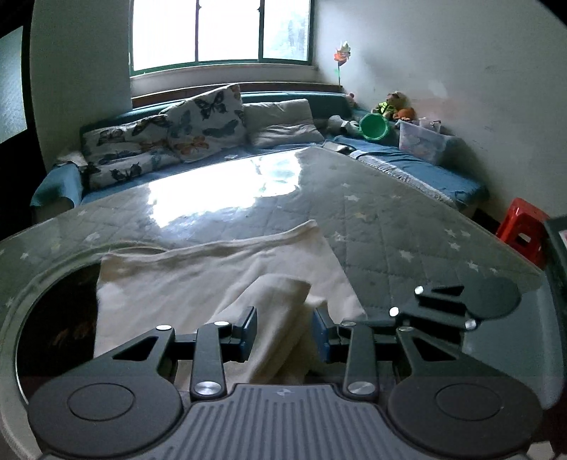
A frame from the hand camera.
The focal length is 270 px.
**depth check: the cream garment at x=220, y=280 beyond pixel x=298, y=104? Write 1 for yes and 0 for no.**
0

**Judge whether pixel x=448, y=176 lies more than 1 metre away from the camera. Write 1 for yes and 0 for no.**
1

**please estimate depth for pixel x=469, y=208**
Roughly 136.4 centimetres.

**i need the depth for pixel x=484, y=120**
It's roughly 132.9 centimetres from the lens.

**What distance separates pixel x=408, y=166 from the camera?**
Roughly 155.8 centimetres.

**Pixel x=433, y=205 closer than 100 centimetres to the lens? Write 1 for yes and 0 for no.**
1

